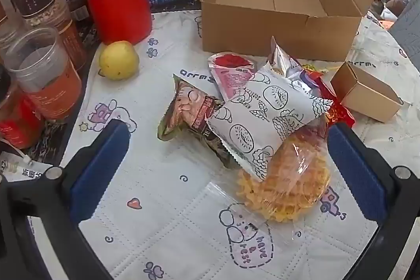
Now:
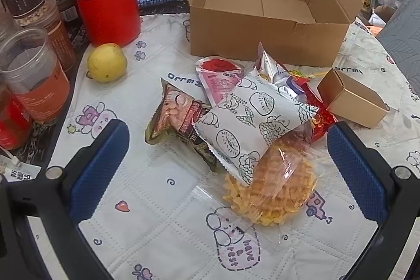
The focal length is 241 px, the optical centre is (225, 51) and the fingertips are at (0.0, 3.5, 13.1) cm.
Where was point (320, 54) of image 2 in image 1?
[333, 48]
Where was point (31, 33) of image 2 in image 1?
[42, 33]
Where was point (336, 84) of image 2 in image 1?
[350, 78]
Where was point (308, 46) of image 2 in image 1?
[320, 40]
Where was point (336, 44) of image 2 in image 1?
[348, 38]
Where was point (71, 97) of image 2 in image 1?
[83, 94]
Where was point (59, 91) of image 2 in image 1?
[70, 90]
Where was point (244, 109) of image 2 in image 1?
[258, 103]
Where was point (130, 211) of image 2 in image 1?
[141, 208]
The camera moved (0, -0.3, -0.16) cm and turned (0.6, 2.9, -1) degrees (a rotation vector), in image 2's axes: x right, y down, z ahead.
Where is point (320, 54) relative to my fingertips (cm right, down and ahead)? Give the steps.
In image 1: (333, 48)
Lens distortion: small
Without the rotation = (333, 48) rotated by (-0.6, -2.9, 1) degrees = (319, 52)
Parallax in y = 52 - 54 = -2 px, too small to triangulate
Depth: about 35.1 cm
Right of the camera: about 14.7 cm
Down from the camera: about 0.5 cm
Offset = (right, down, depth) - fingertips = (14.7, 0.5, 35.1) - (0.0, 3.5, 13.1) = (14.7, -3.0, 22.0) cm
Between the fingers? no
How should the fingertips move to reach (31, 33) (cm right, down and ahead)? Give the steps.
In image 1: (42, 33)
Lens distortion: too large to triangulate
Depth: about 22.5 cm
Right of the camera: about -23.8 cm
Down from the camera: about -2.1 cm
Offset = (right, down, depth) - fingertips = (-23.8, -2.1, 22.5) - (0.0, 3.5, 13.1) = (-23.8, -5.6, 9.4) cm
Between the fingers? no
